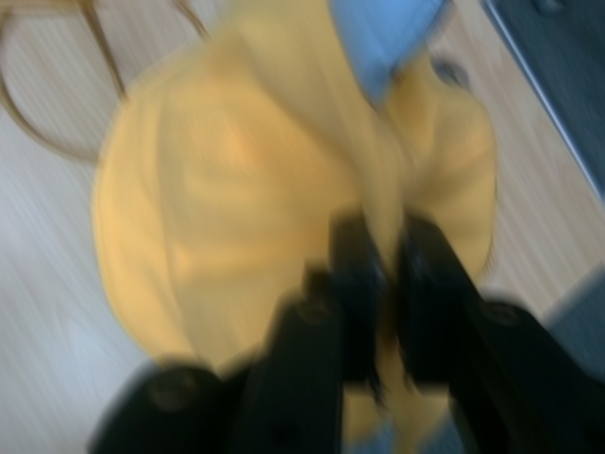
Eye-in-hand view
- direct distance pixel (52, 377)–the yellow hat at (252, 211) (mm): 259
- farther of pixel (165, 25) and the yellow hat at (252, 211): pixel (165, 25)
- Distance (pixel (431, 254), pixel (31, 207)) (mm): 324
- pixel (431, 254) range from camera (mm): 83
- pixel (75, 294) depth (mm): 314
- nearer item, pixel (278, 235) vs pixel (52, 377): pixel (278, 235)
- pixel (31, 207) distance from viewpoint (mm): 317
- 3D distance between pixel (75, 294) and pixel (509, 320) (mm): 320
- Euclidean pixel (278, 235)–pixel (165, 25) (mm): 299
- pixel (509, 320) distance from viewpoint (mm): 65
